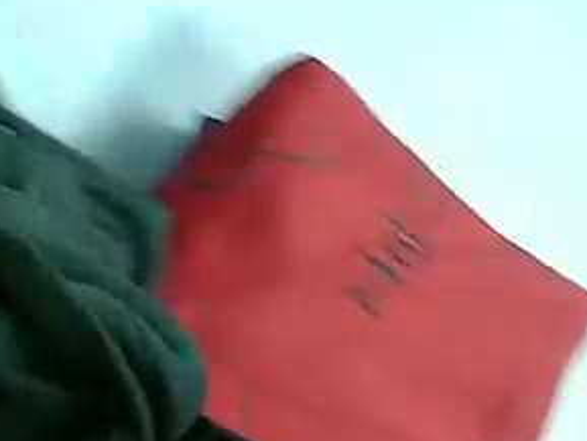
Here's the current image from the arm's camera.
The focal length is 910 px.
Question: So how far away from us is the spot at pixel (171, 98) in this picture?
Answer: 34.6 cm

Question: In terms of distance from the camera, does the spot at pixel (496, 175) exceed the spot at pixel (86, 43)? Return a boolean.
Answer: true

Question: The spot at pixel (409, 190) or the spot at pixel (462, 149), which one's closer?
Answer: the spot at pixel (409, 190)

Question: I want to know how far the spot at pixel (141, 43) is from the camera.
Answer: 34.4 cm

